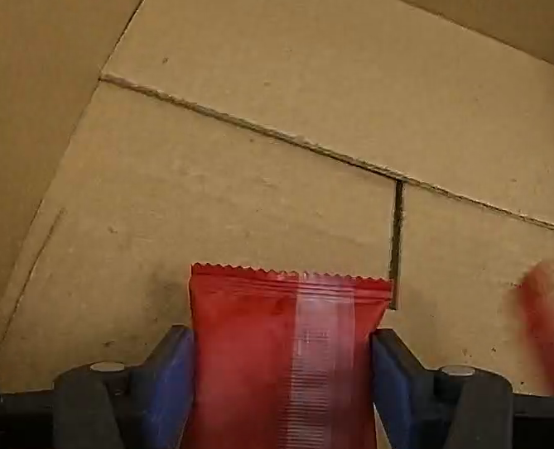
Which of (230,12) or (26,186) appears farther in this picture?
(230,12)

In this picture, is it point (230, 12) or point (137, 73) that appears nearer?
point (137, 73)

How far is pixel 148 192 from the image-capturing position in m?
0.216

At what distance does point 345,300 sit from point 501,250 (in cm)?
12.5

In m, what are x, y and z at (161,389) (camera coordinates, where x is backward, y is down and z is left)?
(-0.105, 0.029, 0.021)

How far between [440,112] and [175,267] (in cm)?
14.9

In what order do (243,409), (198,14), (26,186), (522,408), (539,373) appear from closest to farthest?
(522,408) → (243,409) → (26,186) → (539,373) → (198,14)

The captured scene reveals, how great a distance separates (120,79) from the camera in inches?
9.31

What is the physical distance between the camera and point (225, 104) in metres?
0.245

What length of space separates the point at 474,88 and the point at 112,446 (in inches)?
10.58

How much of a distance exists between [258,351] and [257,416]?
0.052 feet

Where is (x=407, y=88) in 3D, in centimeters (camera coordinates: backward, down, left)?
(-28.2, -6.5, -6.2)

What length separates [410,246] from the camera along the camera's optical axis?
237 millimetres

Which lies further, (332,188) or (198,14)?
(198,14)

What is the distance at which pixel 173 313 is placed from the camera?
0.646ft

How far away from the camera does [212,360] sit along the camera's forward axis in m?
0.142

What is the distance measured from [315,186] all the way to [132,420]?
156 mm

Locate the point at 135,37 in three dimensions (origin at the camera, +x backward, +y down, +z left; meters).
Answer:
(-0.250, -0.080, 0.061)

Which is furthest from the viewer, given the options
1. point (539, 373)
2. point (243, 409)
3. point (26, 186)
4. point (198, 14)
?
point (198, 14)

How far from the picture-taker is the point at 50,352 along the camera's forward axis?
17.9cm

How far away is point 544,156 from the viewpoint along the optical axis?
0.285 m

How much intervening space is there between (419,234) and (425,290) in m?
0.025

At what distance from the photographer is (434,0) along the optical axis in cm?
31.3
